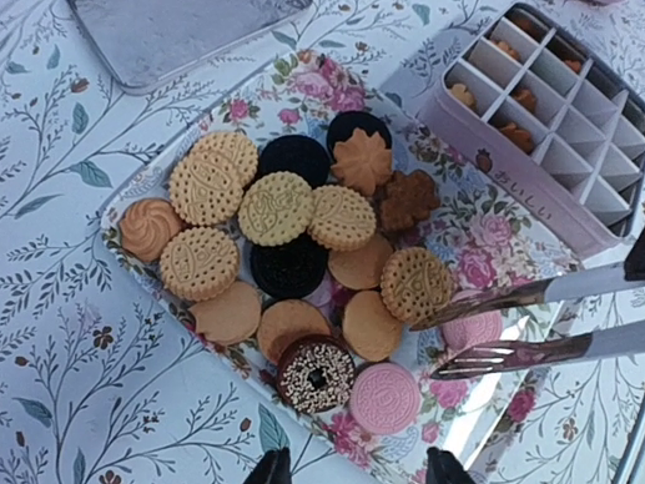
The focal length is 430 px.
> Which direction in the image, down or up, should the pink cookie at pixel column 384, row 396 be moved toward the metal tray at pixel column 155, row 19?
up
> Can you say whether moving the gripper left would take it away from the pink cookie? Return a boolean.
true
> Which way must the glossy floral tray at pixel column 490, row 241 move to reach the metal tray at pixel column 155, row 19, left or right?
left
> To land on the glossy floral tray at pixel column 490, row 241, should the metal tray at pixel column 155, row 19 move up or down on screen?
down
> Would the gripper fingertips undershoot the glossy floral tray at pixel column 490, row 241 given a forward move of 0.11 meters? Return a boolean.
true
